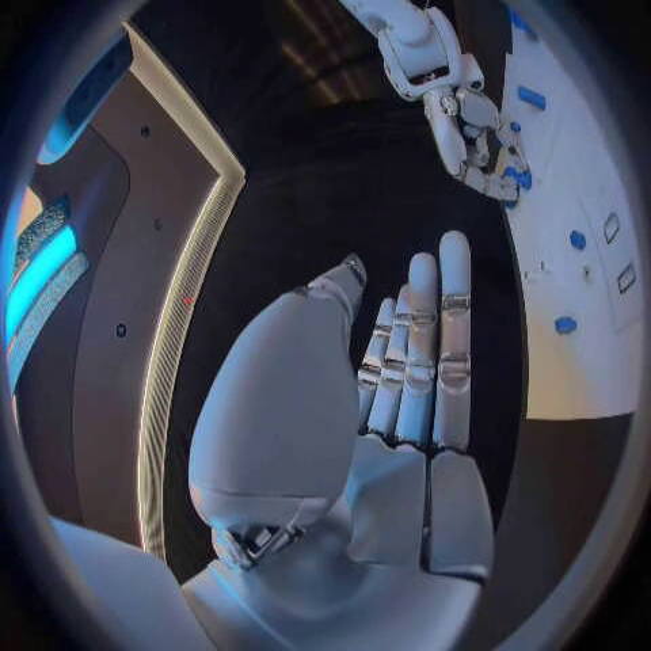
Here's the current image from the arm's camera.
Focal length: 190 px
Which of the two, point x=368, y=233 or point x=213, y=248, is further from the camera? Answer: Point x=213, y=248.
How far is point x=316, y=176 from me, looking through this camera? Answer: I'd say 103.5 cm.
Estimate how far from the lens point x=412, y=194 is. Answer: Somewhere near 76.6 cm.
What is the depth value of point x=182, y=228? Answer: About 111.9 cm.
